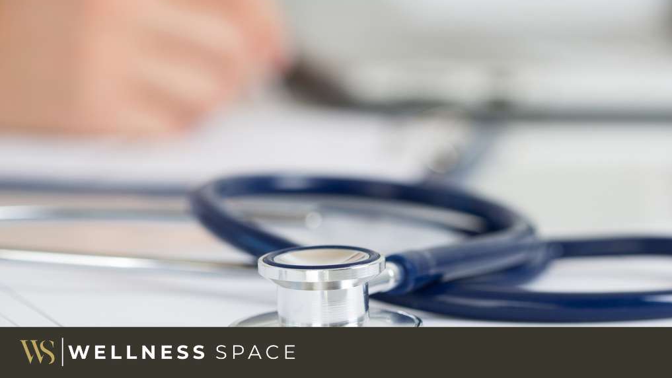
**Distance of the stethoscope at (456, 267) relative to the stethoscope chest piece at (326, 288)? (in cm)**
5.7 centimetres

